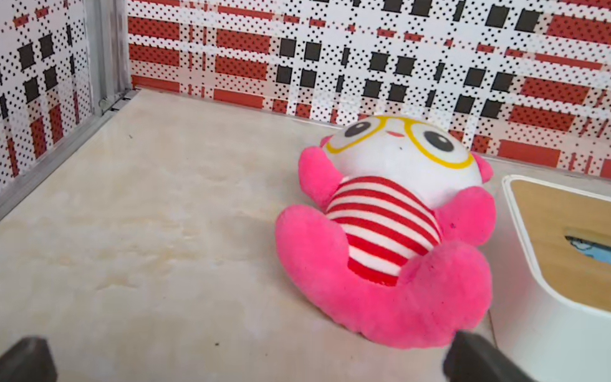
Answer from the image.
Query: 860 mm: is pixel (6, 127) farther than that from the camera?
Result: no
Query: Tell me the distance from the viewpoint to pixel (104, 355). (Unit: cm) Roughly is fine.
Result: 25 cm
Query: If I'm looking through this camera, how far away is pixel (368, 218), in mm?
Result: 270 mm
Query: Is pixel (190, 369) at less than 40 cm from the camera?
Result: yes
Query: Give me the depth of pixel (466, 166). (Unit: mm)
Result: 321 mm
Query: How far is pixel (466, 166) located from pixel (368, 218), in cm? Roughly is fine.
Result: 10 cm
